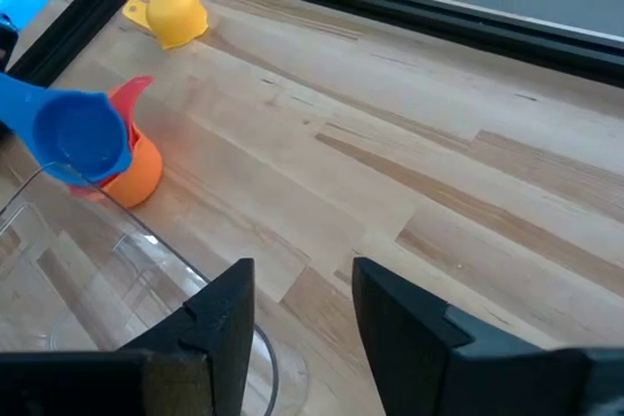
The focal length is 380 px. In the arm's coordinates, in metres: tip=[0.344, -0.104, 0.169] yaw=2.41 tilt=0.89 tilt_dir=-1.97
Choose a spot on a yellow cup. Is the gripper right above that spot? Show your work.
Yellow cup: pixel (175, 17)
Going straight down, the gripper lands at: (384, 344)
Error right in the image ~ -0.187 m
Error up in the image ~ 0.363 m
Image right, in the arm's axes = (cos(yaw), sin(yaw)) = (cos(2.41), sin(2.41)) = (-0.744, 0.668)
Image up, in the arm's axes = (-sin(yaw), cos(yaw)) = (-0.668, -0.744)
Move = error right * image right + error up * image up = -0.187 * (-0.744, 0.668) + 0.363 * (-0.668, -0.744) = (-0.103, -0.395) m
New position = tip + move = (0.344, -0.104) + (-0.103, -0.395) = (0.241, -0.499) m
Distance to move = sqrt((-0.103)**2 + (-0.395)**2) = 0.408 m
Lined up (within 0.02 m)? 0.408 >= 0.02, so no
